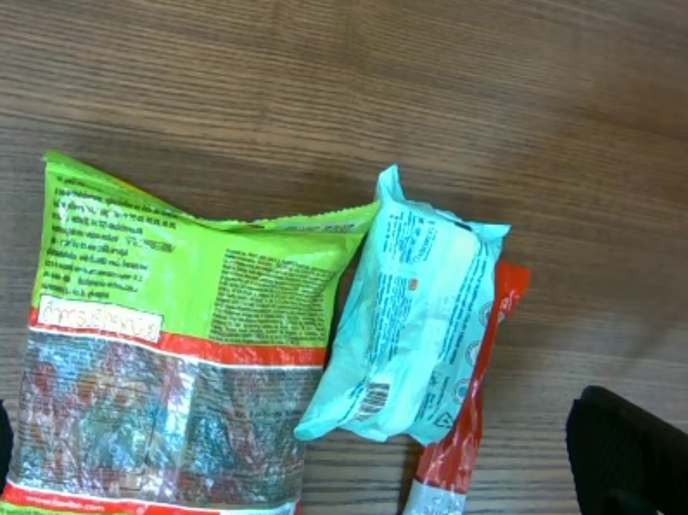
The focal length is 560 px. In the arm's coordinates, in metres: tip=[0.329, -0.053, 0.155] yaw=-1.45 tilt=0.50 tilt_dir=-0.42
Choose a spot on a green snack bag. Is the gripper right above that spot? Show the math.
Green snack bag: pixel (180, 313)
Spot straight below the gripper: (199, 291)
Error right in the picture ≈ -0.007 m
Error up in the picture ≈ -0.009 m
Picture right, in the arm's axes = (cos(yaw), sin(yaw)) = (cos(-1.45), sin(-1.45)) = (0.121, -0.993)
Picture up, in the arm's axes = (-sin(yaw), cos(yaw)) = (0.993, 0.121)
Move = error right * picture right + error up * picture up = -0.007 * (0.121, -0.993) + (-0.009) * (0.993, 0.121) = (-0.010, 0.006) m
Target = tip + move = (0.329, -0.053) + (-0.010, 0.006) = (0.319, -0.047) m
Distance to move = sqrt((-0.010)^2 + 0.006^2) = 0.012 m
Lined up (within 0.02 m)? 0.012 < 0.02, so yes
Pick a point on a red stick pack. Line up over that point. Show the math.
Red stick pack: pixel (441, 481)
Spot straight below the gripper: (199, 291)
Error right in the picture ≈ 0.123 m
Error up in the picture ≈ -0.104 m
Picture right, in the arm's axes = (cos(yaw), sin(yaw)) = (cos(-1.45), sin(-1.45)) = (0.121, -0.993)
Picture up, in the arm's axes = (-sin(yaw), cos(yaw)) = (0.993, 0.121)
Move = error right * picture right + error up * picture up = 0.123 * (0.121, -0.993) + (-0.104) * (0.993, 0.121) = (-0.088, -0.135) m
Target = tip + move = (0.329, -0.053) + (-0.088, -0.135) = (0.241, -0.188) m
Distance to move = sqrt((-0.088)^2 + (-0.135)^2) = 0.161 m
Lined up before moving (within 0.02 m)? 0.161 >= 0.02, so no
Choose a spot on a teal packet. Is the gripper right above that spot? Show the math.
Teal packet: pixel (396, 381)
Spot straight below the gripper: (199, 291)
Error right in the picture ≈ 0.086 m
Error up in the picture ≈ -0.042 m
Picture right, in the arm's axes = (cos(yaw), sin(yaw)) = (cos(-1.45), sin(-1.45)) = (0.121, -0.993)
Picture up, in the arm's axes = (-sin(yaw), cos(yaw)) = (0.993, 0.121)
Move = error right * picture right + error up * picture up = 0.086 * (0.121, -0.993) + (-0.042) * (0.993, 0.121) = (-0.031, -0.090) m
Target = tip + move = (0.329, -0.053) + (-0.031, -0.090) = (0.298, -0.143) m
Distance to move = sqrt((-0.031)^2 + (-0.090)^2) = 0.095 m
Lined up (within 0.02 m)? 0.095 >= 0.02, so no
